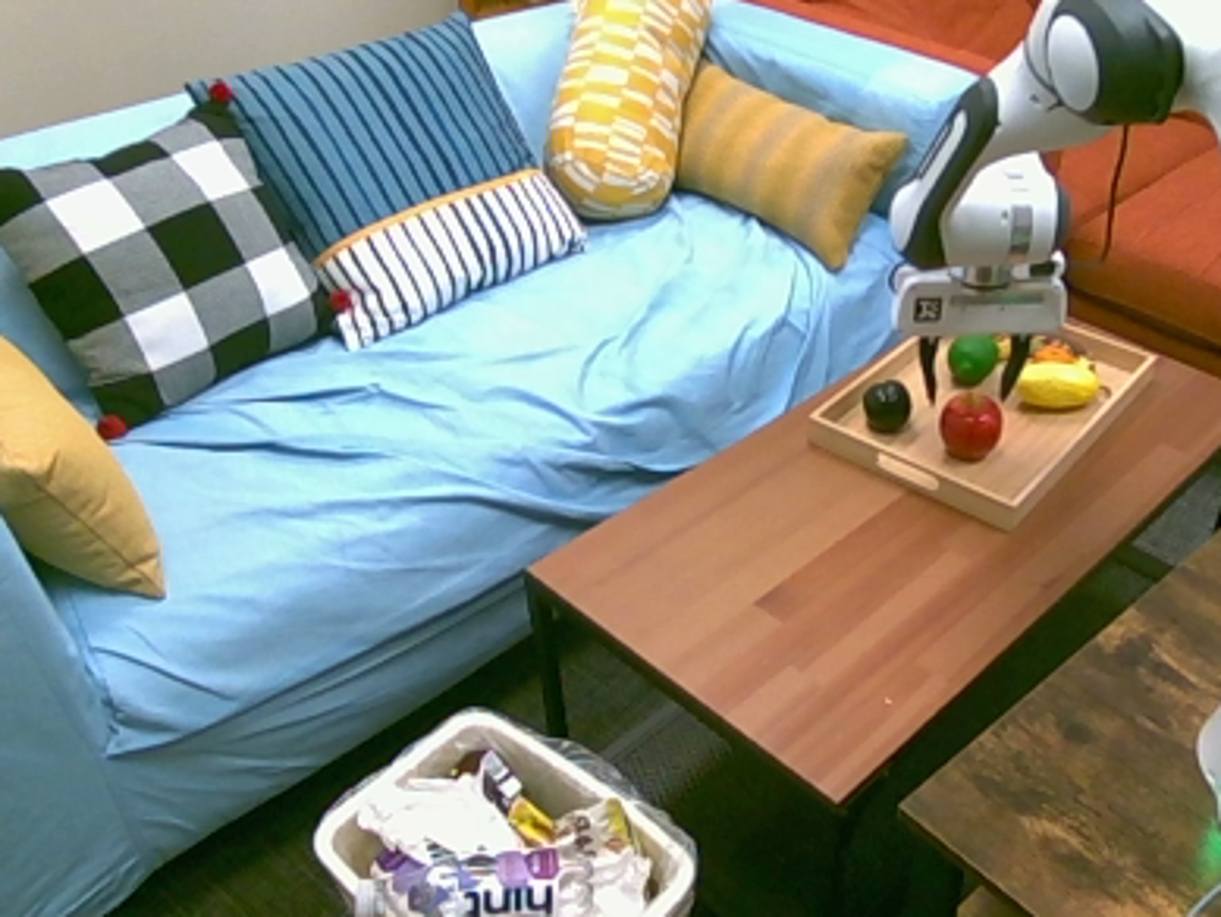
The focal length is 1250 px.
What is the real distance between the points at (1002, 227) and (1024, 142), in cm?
15.3
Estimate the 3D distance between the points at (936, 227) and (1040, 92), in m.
0.190
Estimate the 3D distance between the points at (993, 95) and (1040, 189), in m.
0.184
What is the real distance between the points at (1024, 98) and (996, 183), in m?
0.185
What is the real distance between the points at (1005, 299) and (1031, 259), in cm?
15.2
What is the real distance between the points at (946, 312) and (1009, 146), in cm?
33.9
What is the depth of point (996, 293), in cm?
140.4
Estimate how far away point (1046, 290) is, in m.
1.413
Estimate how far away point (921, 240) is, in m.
1.238
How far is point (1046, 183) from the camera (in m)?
1.263
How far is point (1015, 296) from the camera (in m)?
1.422
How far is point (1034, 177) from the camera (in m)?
1.268
